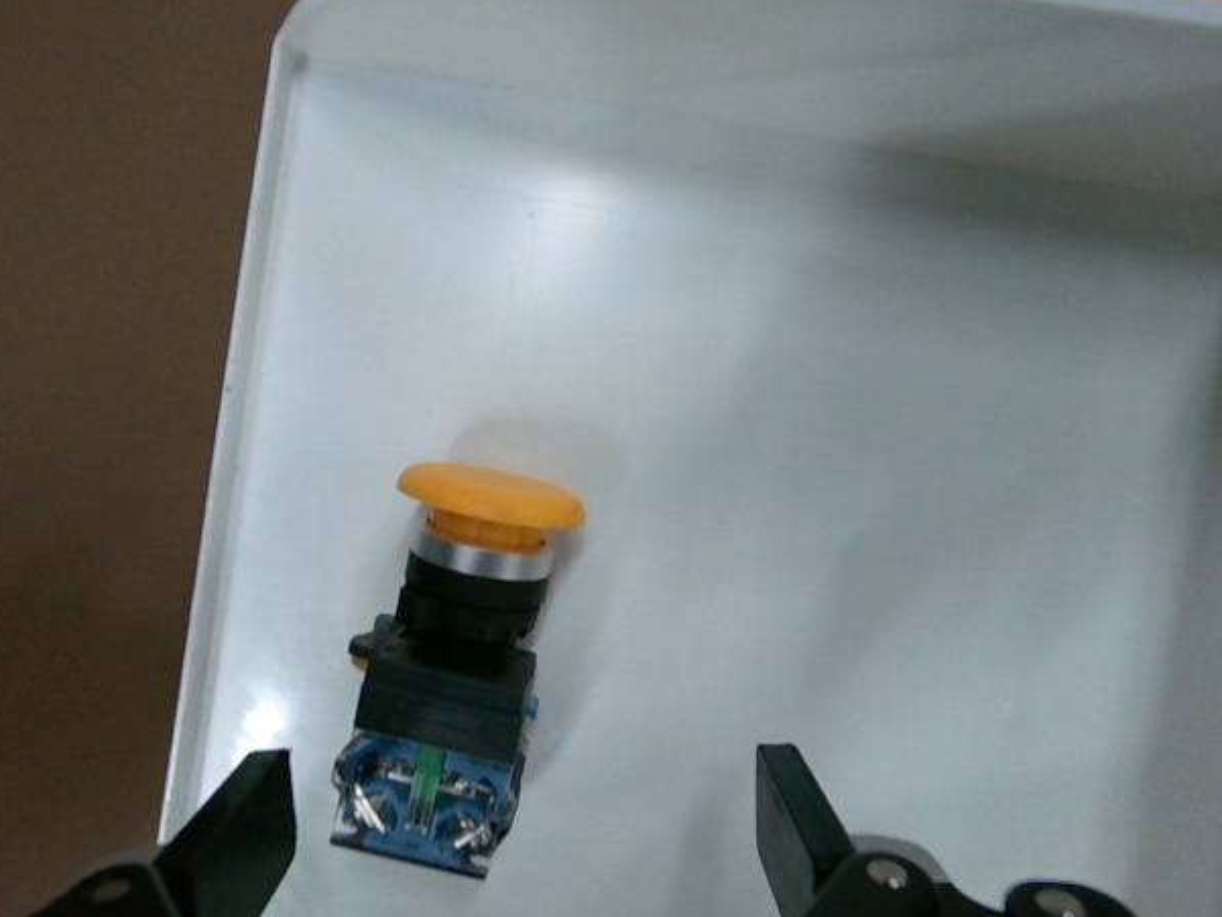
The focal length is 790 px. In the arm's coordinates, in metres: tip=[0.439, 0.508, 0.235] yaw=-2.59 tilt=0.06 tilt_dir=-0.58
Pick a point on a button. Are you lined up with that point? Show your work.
Button: pixel (454, 653)
Spot straight below the gripper: (526, 747)
Gap right in the picture ≈ -0.016 m
Gap up in the picture ≈ 0.020 m
Picture right, in the arm's axes = (cos(yaw), sin(yaw)) = (cos(-2.59), sin(-2.59)) = (-0.852, -0.524)
Picture up, in the arm's axes = (-sin(yaw), cos(yaw)) = (0.524, -0.852)
Move = gap right × picture right + gap up × picture up = -0.016 × (-0.852, -0.524) + 0.020 × (0.524, -0.852) = (0.024, -0.009) m
Goal = tip + move = (0.439, 0.508) + (0.024, -0.009) = (0.463, 0.499) m
Length of the move = √(0.024² + (-0.009)²) = 0.026 m
Lined up (within 0.02 m)? 0.026 ≥ 0.02, so no
